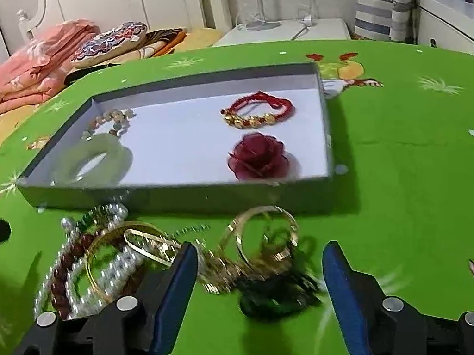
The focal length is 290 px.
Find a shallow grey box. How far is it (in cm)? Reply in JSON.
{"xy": [179, 139], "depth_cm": 25.9}
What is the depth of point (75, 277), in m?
0.162
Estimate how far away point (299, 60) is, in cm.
37.2
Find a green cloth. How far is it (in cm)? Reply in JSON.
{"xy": [436, 189], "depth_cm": 17.6}
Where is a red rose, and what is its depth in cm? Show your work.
Pixel: (258, 156)
Endpoints: (229, 157), (284, 154)
Size in pixels = √((284 − 229)² + (157 − 154)²) = 55 px
Physical size ≈ 3.8 cm
Depth = focal length × physical size ÷ size in pixels = 290 × 3.8 ÷ 55 = 20.0 cm
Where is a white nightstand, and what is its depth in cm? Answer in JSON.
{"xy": [333, 27], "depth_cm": 102.7}
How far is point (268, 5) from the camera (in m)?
1.164
